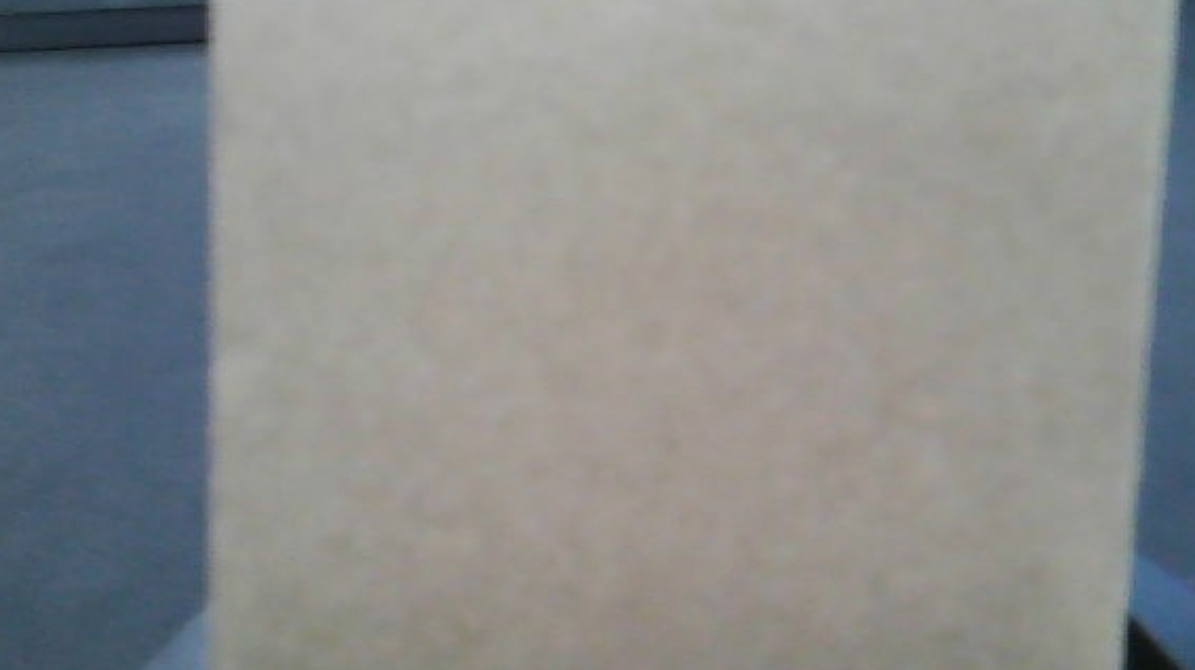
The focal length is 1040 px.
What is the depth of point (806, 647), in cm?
7.1
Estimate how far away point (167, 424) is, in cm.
54.5
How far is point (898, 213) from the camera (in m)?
0.068
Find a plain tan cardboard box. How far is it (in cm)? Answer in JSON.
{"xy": [688, 146], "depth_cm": 6.8}
